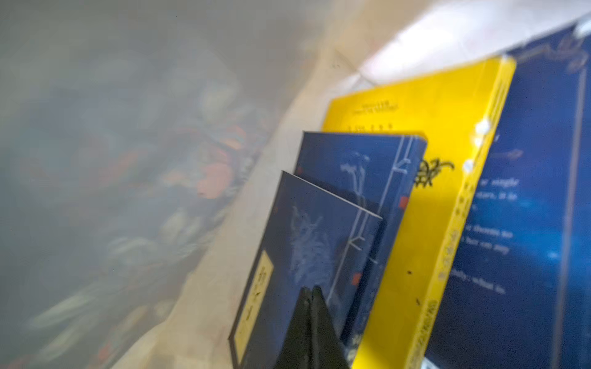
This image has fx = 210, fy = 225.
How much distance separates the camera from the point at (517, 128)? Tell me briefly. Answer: 0.100 meters, roughly.
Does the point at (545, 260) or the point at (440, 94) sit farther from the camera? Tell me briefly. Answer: the point at (440, 94)
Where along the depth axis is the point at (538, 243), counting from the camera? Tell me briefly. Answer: 0.085 meters from the camera.
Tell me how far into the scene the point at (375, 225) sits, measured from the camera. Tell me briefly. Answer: I'd estimate 0.099 meters.
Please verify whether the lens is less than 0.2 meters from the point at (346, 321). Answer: yep
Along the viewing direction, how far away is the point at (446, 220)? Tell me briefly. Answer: 0.098 meters.
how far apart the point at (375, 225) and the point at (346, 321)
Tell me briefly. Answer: It comes to 0.044 meters.
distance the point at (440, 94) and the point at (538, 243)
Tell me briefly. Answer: approx 0.080 meters
